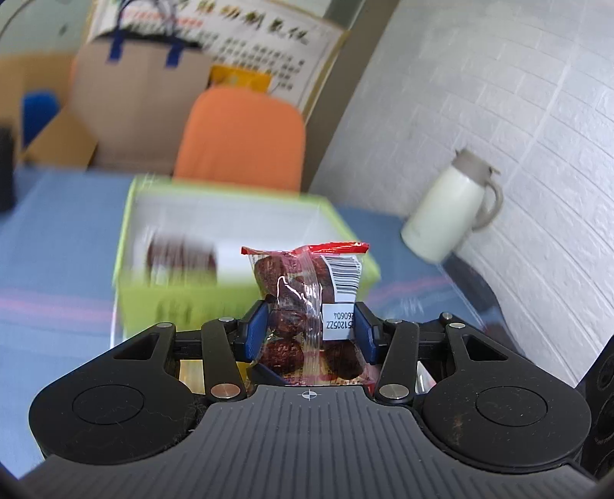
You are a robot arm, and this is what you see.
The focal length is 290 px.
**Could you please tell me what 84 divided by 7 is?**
It is 12

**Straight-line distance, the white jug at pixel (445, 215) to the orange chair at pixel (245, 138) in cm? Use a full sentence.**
The segment joining the white jug at pixel (445, 215) and the orange chair at pixel (245, 138) has a length of 54.7 cm.

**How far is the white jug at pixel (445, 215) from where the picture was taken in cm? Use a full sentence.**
From where the picture was taken, the white jug at pixel (445, 215) is about 57.0 cm away.

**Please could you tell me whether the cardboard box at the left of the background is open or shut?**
It is open

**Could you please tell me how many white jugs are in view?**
Just one

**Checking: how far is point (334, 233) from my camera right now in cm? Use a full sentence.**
The distance from the camera to point (334, 233) is 41.1 cm.

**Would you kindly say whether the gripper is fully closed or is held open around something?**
The gripper is held partly open around a clear packet.

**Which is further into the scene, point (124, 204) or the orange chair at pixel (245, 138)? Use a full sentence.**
Measured from the camera, the farther of point (124, 204) and the orange chair at pixel (245, 138) is the orange chair at pixel (245, 138).

